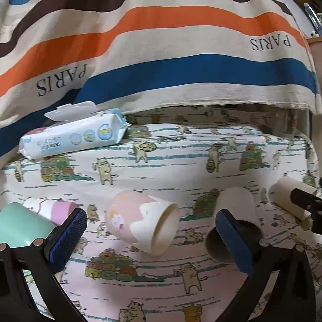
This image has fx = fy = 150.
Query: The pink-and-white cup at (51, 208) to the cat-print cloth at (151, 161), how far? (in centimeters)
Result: Roughly 19.6 centimeters in a straight line.
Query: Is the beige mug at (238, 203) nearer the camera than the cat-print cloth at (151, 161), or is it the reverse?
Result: The beige mug is closer to the camera.
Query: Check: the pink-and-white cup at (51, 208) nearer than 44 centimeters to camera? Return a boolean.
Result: true
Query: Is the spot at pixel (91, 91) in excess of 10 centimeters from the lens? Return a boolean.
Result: true
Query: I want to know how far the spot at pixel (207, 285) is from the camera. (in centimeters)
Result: Estimated at 13.7 centimeters.
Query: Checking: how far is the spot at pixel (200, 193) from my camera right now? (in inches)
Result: The spot at pixel (200, 193) sits about 11.4 inches away.
